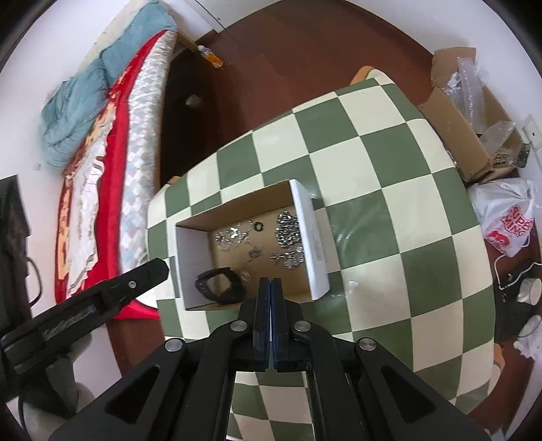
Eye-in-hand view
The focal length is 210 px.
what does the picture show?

A top-down view of a checkered table with an open box of small metal and black objects, with black gripper hardware in the foreground.

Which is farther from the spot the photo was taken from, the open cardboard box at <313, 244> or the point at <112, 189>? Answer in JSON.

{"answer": "point at <112, 189>"}

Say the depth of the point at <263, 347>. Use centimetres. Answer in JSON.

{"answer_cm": 6.4}

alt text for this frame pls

An open box holding a few small metal and black items sits on a green-and-cream checkered table, seen from a gripper's camera.

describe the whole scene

The camera looks down at a checkered table with an open white-sided box on it, holding shiny metal pieces and a black ring-shaped item. Black gripper parts fill the bottom and left of the view. Around the table are a dark reddish-brown floor, patterned red and white fabric with a blue-grey cloth on the left, and a cardboard box and plastic bags on the right.

